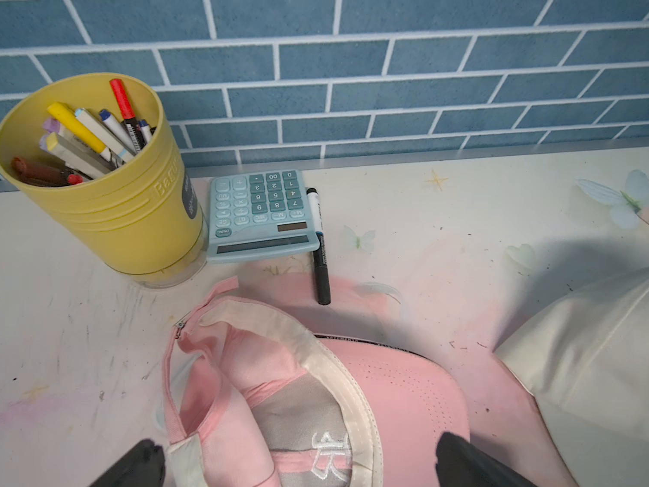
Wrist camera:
Operator: How far must the fingertips go to be at the sweatband at pixel (x=362, y=416), in millimetres? Leave out the unit.
Robot: 131
Operator: How far away is the pink brim at pixel (x=409, y=395) from the hand's fingertips, in millimetres? Leave out the unit.
Robot: 166
